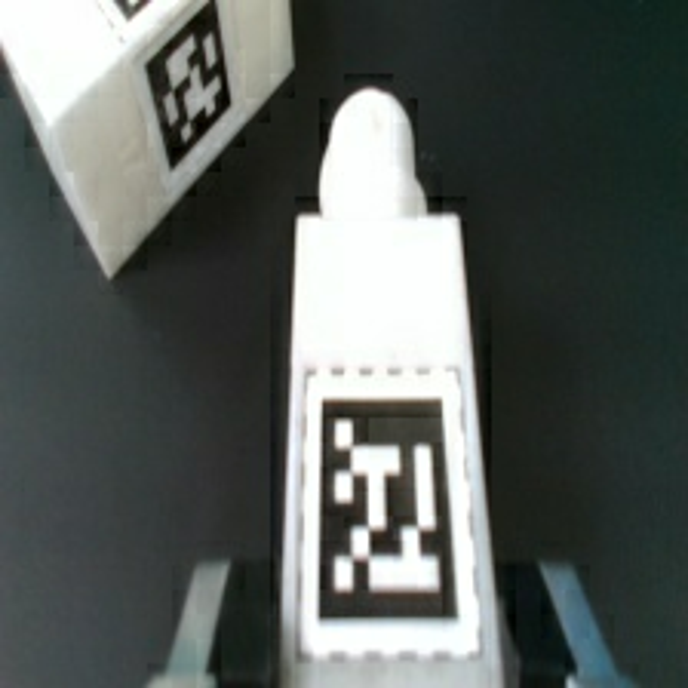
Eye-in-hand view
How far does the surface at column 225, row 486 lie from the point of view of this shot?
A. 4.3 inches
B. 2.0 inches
A. 4.3 inches
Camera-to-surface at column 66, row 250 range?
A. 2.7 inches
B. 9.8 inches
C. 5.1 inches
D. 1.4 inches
C. 5.1 inches
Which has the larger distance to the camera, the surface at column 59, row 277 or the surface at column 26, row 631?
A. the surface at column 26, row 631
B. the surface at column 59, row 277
B. the surface at column 59, row 277
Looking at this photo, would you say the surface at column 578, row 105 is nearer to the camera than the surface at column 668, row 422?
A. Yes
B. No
B. No
